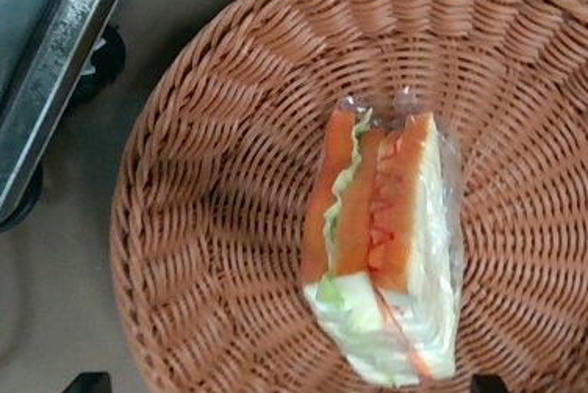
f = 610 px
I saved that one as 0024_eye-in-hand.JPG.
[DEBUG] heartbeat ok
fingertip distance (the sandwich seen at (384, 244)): 7 centimetres.
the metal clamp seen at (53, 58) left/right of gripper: Left.
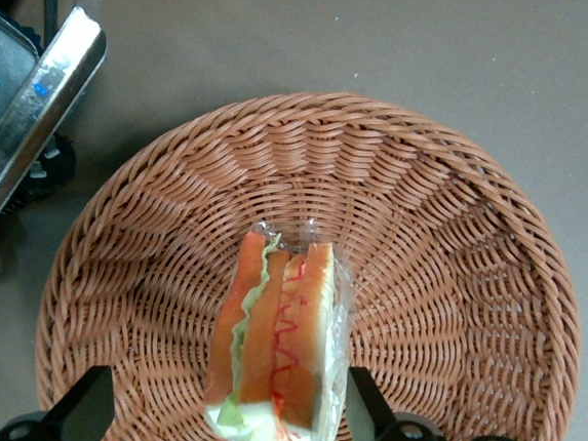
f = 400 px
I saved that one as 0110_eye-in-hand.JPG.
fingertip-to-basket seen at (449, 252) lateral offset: Right: 13 centimetres.
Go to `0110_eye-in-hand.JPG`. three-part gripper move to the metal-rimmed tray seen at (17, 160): Left: 10 centimetres, up: 9 centimetres, forward: 3 centimetres.
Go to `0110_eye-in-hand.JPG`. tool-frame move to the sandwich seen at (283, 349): Right: 2 centimetres, up: 2 centimetres, back: 1 centimetre.
